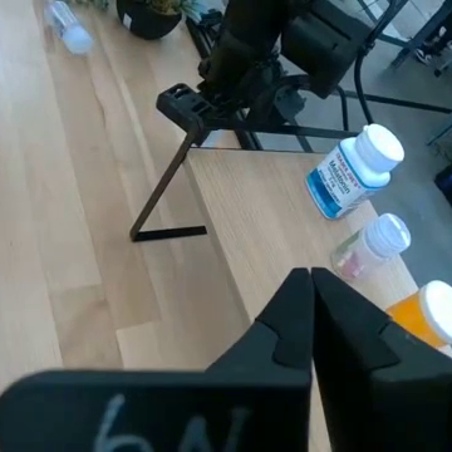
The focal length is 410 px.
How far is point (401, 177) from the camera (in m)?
2.682
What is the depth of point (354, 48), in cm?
36.6
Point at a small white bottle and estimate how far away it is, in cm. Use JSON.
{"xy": [353, 173], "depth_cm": 34.4}
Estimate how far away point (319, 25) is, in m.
0.361
